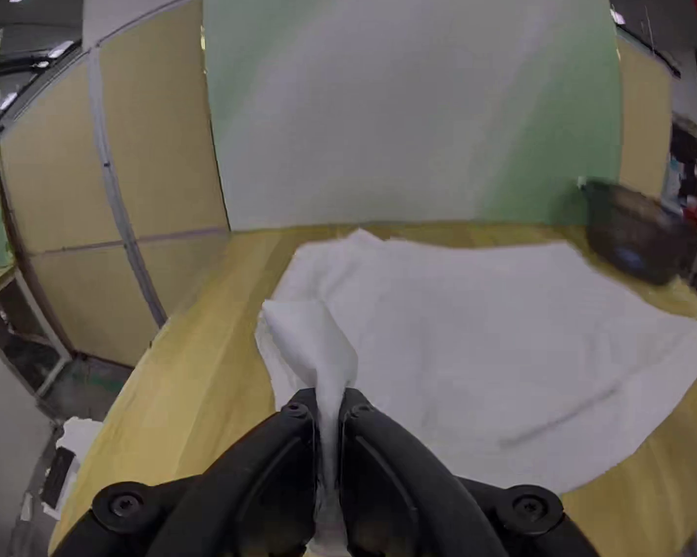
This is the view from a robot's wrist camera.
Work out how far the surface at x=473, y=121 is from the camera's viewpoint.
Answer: The surface at x=473, y=121 has a depth from the camera of 0.536m.
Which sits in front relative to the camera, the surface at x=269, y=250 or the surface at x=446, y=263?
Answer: Comparing the surface at x=269, y=250 and the surface at x=446, y=263, the smaller distance from the camera belongs to the surface at x=446, y=263.
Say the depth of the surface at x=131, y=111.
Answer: The surface at x=131, y=111 sits 0.495m from the camera.
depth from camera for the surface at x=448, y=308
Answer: By my estimate, the surface at x=448, y=308 is 0.345m from the camera.
